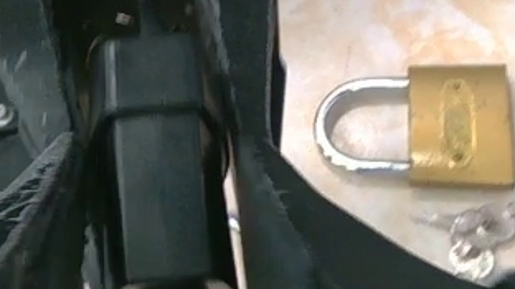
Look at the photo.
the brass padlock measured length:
9.9cm
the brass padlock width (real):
6.3cm
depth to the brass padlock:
37.5cm
